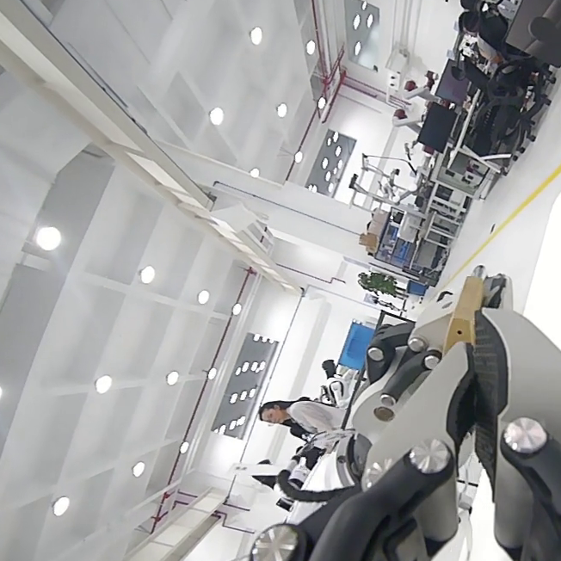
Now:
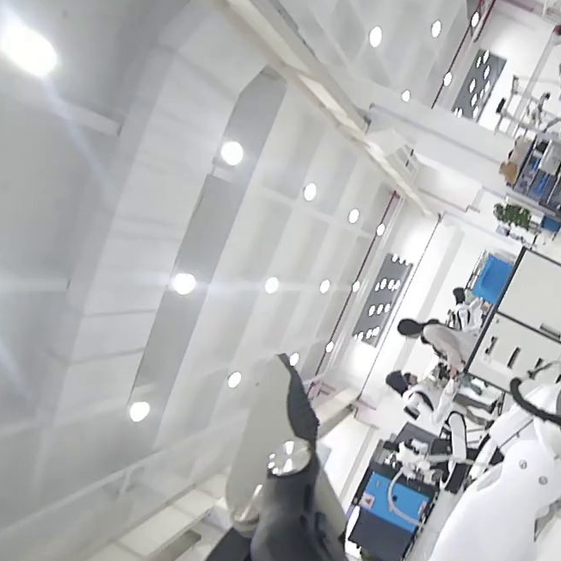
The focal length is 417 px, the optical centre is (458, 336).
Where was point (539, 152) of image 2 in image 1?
[396, 223]
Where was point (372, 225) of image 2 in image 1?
[226, 306]
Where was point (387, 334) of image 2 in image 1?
[255, 422]
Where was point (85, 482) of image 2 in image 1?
out of view
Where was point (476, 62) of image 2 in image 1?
[326, 141]
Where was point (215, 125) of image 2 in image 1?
[26, 208]
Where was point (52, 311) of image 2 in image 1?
out of view
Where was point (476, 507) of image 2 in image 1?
out of view
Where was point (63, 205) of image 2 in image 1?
out of view
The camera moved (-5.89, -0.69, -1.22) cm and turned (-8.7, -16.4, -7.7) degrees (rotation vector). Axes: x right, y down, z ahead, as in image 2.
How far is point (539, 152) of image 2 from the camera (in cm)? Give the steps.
Same point in image 1: (396, 223)
Lens distortion: small
Without the rotation = (396, 223) rotated by (8.7, 16.4, 7.7) degrees = (537, 151)
Shift in x = 537 - 539 = -2 px, too small to triangulate
Depth by eye ~ 507.9 cm
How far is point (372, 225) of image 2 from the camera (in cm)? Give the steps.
Same point in image 1: (226, 306)
Lens distortion: too large to triangulate
Depth by eye ~ 635.2 cm
